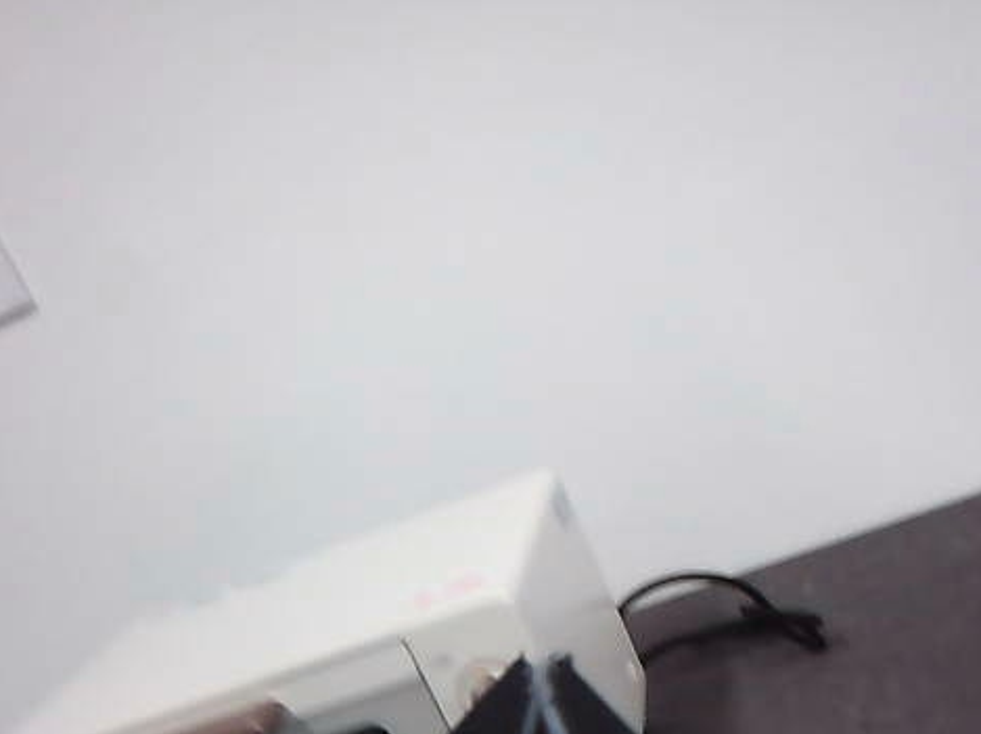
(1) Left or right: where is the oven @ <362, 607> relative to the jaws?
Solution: Left
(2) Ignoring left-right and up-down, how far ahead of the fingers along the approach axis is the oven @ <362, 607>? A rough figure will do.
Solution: Roughly 15in
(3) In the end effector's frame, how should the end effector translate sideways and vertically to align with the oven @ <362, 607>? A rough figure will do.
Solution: 4in left; 7in down
